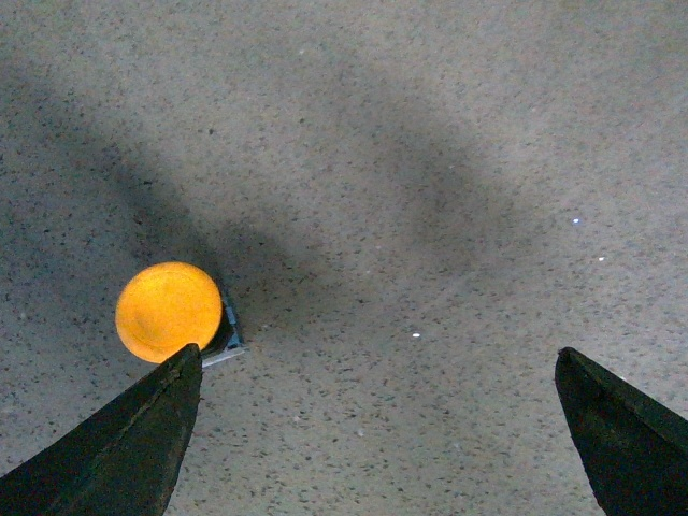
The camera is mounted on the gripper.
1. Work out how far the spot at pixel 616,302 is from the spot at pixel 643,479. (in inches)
Approximately 9 inches.
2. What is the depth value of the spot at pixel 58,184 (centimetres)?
About 25 centimetres from the camera.
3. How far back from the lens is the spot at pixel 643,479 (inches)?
The camera is 3 inches from the spot at pixel 643,479.
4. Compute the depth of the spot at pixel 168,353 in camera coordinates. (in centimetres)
Roughly 16 centimetres from the viewpoint.
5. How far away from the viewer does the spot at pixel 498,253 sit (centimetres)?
The spot at pixel 498,253 sits about 26 centimetres away.
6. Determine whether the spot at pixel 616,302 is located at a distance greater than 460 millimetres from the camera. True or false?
False
